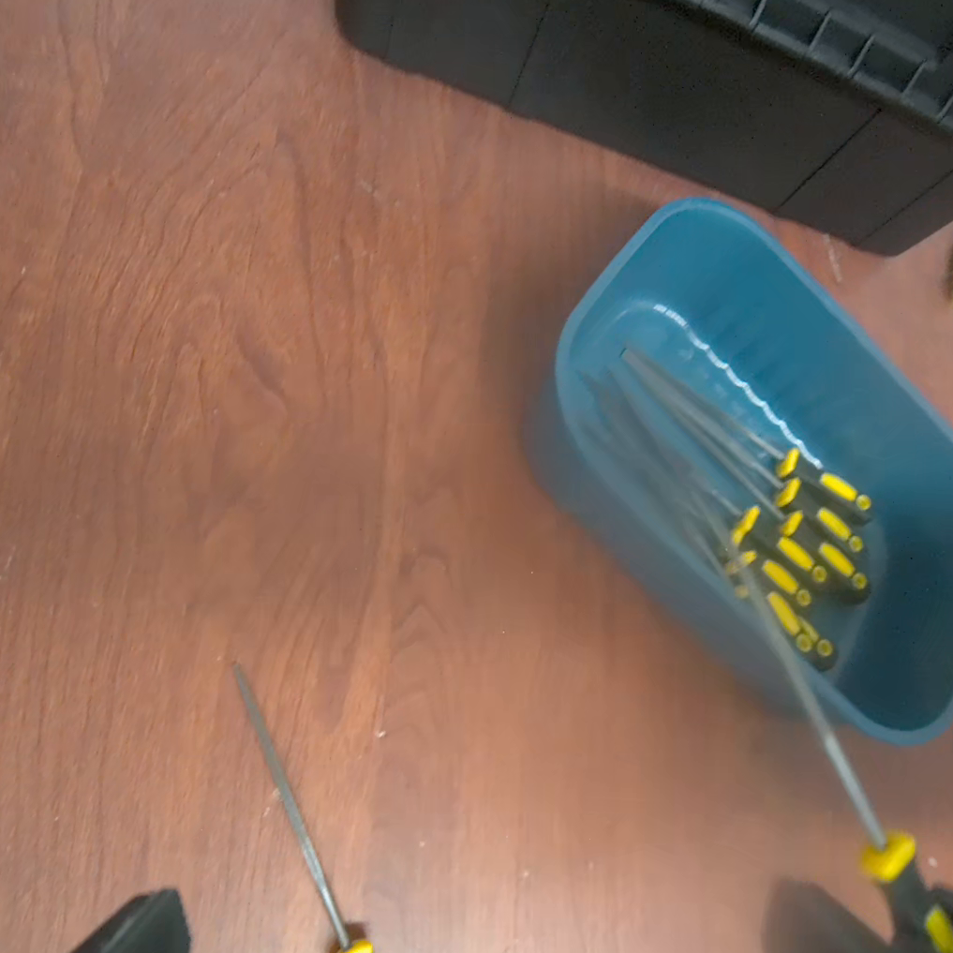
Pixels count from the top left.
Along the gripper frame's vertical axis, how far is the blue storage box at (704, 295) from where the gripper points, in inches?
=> up: 1.8
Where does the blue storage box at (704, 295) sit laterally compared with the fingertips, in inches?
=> right: 4.8
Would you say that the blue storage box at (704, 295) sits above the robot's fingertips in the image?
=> yes
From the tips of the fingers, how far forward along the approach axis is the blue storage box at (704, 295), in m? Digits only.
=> 0.309
